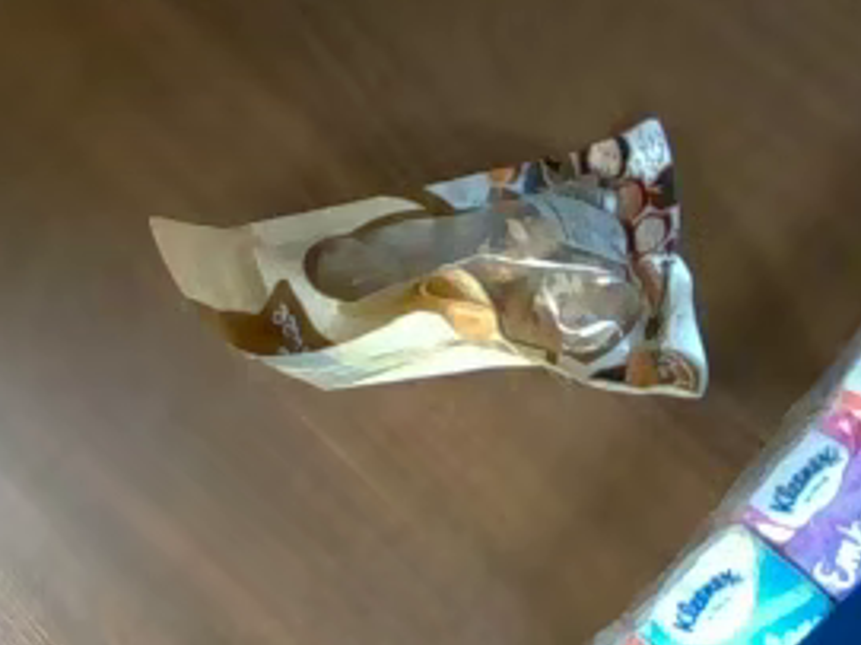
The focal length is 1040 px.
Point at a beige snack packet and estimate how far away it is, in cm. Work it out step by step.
Pixel: (509, 268)
Edges: (234, 344), (676, 257)
Size in pixels = √((676 − 234)² + (344 − 257)²) = 450 px
Physical size ≈ 17.5 cm
Depth = focal length × physical size ÷ size in pixels = 1040 × 17.5 ÷ 450 = 40.4 cm
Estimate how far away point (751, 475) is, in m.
0.39
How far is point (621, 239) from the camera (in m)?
0.41
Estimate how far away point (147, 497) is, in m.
0.45
